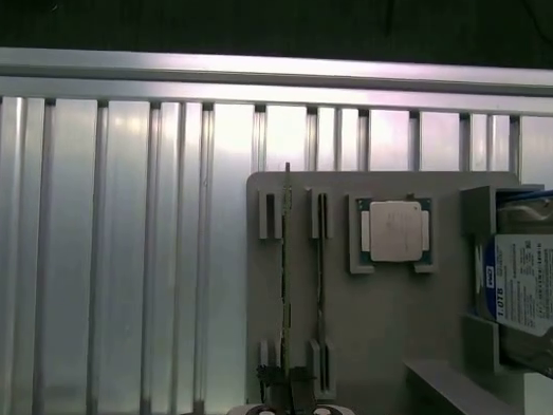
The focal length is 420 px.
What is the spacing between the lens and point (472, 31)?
1.246 metres

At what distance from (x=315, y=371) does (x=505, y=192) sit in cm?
17.7

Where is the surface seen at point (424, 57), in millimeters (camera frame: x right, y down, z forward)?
(427, -433, 1225)

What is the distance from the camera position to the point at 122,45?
3.818ft

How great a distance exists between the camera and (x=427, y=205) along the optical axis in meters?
0.304

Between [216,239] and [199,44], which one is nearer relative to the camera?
[216,239]

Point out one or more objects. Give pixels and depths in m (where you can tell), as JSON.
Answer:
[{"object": "slatted metal table", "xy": [86, 262], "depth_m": 0.304}, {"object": "ram", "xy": [287, 284]}, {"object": "outermost brackets", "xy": [268, 214], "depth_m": 0.293}]

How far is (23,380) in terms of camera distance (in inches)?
11.65

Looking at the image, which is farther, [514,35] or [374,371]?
[514,35]

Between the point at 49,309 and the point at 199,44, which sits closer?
the point at 49,309

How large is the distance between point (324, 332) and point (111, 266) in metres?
0.164

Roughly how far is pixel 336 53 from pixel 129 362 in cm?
109.7

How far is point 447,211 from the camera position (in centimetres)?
31.5

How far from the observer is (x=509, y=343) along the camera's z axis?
0.266 m

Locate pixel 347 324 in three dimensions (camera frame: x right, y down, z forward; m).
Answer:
(0.052, 0.086, 0.304)

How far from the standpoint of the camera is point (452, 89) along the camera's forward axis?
33.6 centimetres

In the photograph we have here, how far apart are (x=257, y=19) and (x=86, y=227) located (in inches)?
41.36

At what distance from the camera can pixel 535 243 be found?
0.243m
